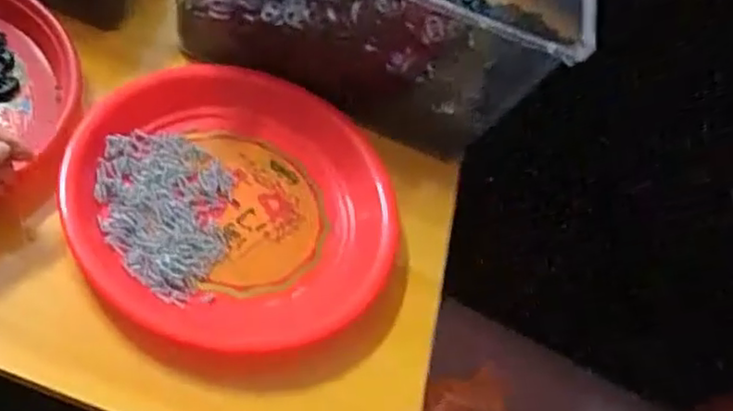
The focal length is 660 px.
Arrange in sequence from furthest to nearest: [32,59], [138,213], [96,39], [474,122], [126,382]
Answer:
1. [474,122]
2. [96,39]
3. [32,59]
4. [138,213]
5. [126,382]

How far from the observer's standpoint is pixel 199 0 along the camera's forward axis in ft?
1.627

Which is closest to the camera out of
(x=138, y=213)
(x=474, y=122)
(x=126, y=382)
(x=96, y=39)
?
(x=126, y=382)

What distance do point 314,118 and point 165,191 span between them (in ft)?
0.460

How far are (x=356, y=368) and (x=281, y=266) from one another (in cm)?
8.4

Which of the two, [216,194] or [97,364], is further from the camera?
[216,194]

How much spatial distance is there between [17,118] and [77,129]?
0.053 m

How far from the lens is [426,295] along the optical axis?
47.8cm

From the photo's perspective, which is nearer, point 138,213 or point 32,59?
point 138,213

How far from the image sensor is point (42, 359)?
1.181 ft

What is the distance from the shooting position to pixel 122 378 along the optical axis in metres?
0.372

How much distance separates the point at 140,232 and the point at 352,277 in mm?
144

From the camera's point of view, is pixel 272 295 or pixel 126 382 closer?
pixel 126 382

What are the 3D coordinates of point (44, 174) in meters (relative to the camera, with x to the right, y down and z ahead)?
(-0.216, -0.021, 0.407)

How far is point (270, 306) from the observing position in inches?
16.85

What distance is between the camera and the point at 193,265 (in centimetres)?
41.9

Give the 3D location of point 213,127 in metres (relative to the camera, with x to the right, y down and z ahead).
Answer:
(-0.120, -0.061, 0.496)

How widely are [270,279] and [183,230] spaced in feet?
0.220

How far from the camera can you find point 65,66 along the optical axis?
47.0 centimetres

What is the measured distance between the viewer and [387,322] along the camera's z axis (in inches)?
17.87

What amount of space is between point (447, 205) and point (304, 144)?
120 millimetres

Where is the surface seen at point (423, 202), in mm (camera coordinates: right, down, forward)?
(40, -3, 528)

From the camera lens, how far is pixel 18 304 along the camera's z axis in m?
0.372
